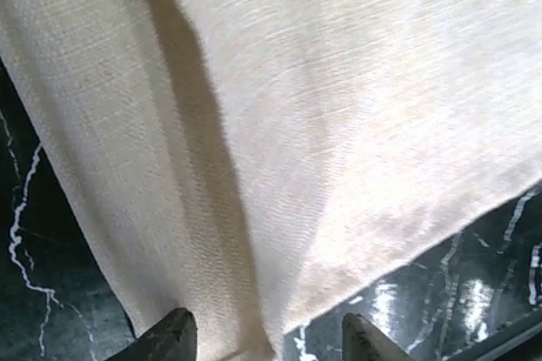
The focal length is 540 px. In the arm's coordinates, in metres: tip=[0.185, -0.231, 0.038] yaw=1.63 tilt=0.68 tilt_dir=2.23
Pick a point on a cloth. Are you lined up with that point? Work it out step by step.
Cloth: at (275, 105)
Where the gripper would land if lowered straight down: (231, 286)
Gap right in the picture ≈ 0.016 m
Gap up in the picture ≈ 0.053 m
Picture right, in the arm's axes = (cos(yaw), sin(yaw)) = (cos(1.63), sin(1.63)) = (-0.059, 0.998)
Picture up, in the arm's axes = (-sin(yaw), cos(yaw)) = (-0.998, -0.059)
Move = gap right × picture right + gap up × picture up = 0.016 × (-0.059, 0.998) + 0.053 × (-0.998, -0.059) = (-0.054, 0.013) m
New position = tip + move = (0.185, -0.231) + (-0.054, 0.013) = (0.131, -0.218) m
Length of the move = √((-0.054)² + 0.013²) = 0.056 m
Lined up (within 0.02 m)? 0.056 ≥ 0.02, so no
